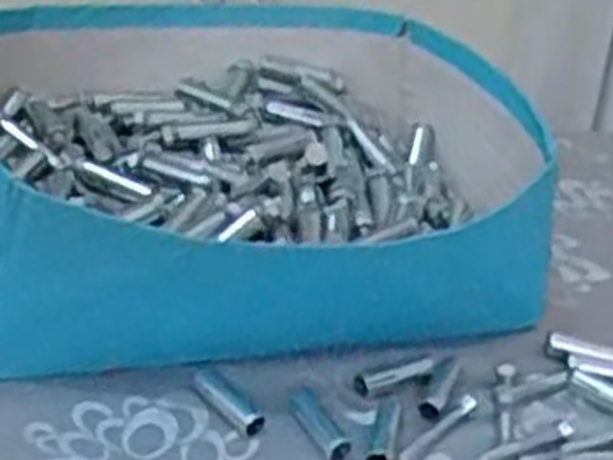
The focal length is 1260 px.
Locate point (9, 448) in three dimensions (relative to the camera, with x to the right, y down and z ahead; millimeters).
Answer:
(-120, 89, 508)

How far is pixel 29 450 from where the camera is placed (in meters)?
0.51

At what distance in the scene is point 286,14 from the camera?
739mm

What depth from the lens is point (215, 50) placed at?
729 mm

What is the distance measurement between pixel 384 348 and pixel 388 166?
14.0 cm

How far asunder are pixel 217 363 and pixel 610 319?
0.21 m

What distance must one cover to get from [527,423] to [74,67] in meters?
0.32

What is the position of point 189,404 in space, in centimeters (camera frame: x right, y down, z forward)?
(-5.1, 7.6, 54.6)

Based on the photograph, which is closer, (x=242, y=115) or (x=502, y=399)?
(x=502, y=399)

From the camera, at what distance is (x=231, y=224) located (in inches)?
22.38

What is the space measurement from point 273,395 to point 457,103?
25.1 cm

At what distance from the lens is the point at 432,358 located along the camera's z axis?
59.7 cm

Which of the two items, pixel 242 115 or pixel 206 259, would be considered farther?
pixel 242 115

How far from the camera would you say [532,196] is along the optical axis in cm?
58.5

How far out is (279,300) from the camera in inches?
21.86

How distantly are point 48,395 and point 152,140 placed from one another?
0.17 metres

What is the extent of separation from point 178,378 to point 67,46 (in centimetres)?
22.5

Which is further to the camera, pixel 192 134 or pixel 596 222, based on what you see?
pixel 596 222

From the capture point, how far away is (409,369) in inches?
23.07

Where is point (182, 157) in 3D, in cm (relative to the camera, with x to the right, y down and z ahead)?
(-6.5, -3.8, 65.5)

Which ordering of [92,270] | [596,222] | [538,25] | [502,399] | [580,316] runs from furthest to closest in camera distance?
[538,25] > [596,222] > [580,316] > [502,399] > [92,270]

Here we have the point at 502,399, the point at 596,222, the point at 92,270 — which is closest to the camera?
the point at 92,270

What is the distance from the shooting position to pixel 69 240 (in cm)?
51.7
